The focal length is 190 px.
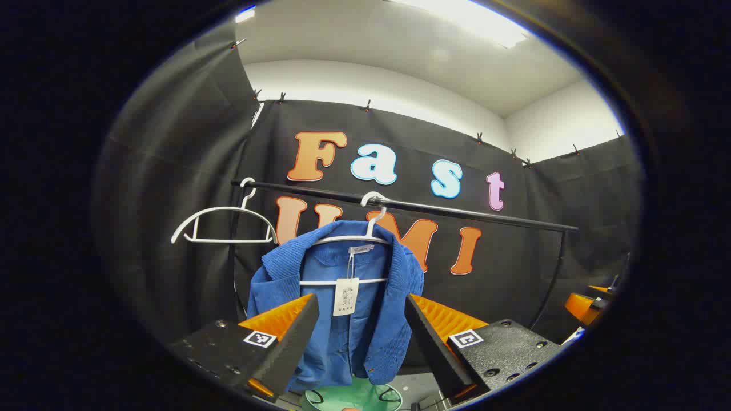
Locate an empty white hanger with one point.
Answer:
(225, 222)

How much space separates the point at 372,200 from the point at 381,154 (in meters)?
0.62

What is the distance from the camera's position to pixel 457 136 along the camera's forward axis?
905 millimetres

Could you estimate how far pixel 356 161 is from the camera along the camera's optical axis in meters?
0.87

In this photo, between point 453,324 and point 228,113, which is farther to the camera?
point 228,113

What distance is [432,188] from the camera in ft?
2.79

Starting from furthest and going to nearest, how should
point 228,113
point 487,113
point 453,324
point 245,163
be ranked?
point 487,113 > point 245,163 > point 228,113 > point 453,324

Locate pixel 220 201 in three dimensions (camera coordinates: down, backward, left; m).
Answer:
(-0.028, -0.703, 0.723)

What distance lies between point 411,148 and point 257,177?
0.84 m

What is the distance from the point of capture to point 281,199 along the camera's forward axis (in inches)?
32.14

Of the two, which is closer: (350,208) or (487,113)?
(350,208)

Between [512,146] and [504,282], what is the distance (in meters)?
1.72

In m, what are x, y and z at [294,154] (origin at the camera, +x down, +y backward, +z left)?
(-0.310, -0.867, 0.366)

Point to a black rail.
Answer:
[457,212]

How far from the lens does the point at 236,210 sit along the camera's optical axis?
0.39 m

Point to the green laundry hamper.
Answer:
[354,397]

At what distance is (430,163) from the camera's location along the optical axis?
87.2 cm

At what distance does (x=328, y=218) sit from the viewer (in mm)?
811

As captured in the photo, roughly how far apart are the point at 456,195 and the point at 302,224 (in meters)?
0.77

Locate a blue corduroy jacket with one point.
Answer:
(342,308)

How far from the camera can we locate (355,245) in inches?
12.89
